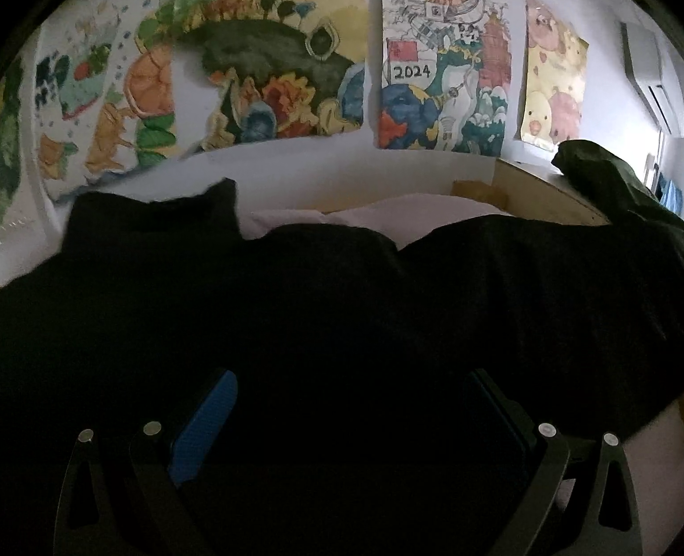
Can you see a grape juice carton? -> no
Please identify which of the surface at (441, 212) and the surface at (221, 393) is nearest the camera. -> the surface at (221, 393)
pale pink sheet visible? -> yes
